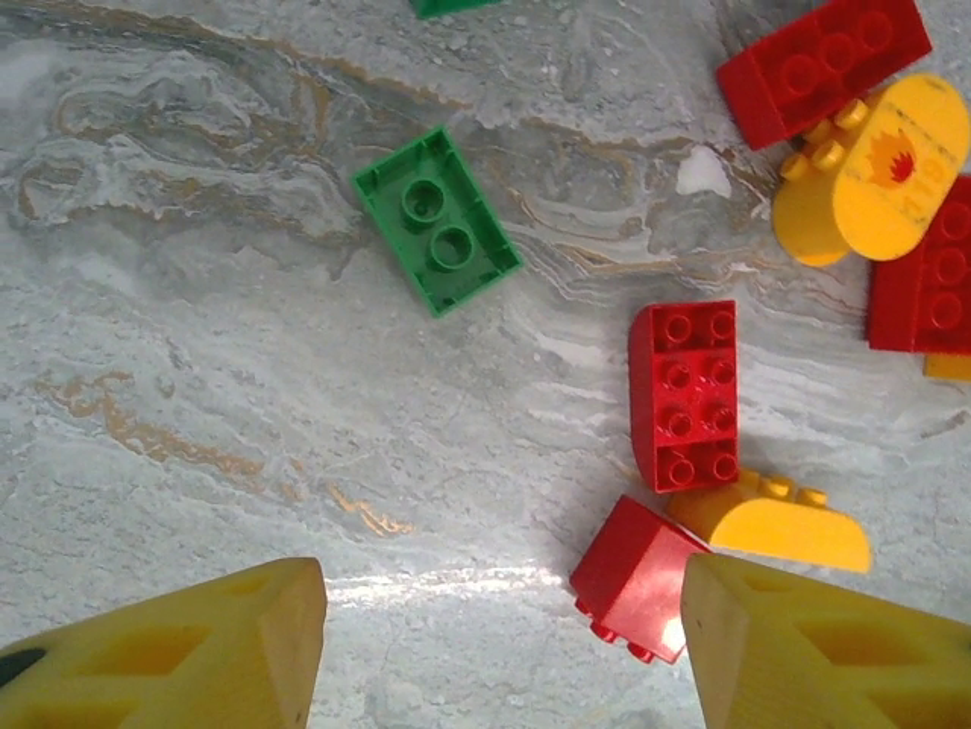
Q1. Treating the image as a 2D array with row 0 at the bottom, is the stray green brick at (422, 198) in a lower-numbered row than the red oblong plastic brick at (807, 69)?
A1. yes

Q2. If a person looks straight into the lens, is the red oblong plastic brick at (807, 69) on their left side relative to the stray green brick at (422, 198)?
A2. yes

Q3. If the red oblong plastic brick at (807, 69) should be pushed away from the stray green brick at (422, 198), do the fingers go on its right or left side in the camera image?
A3. left

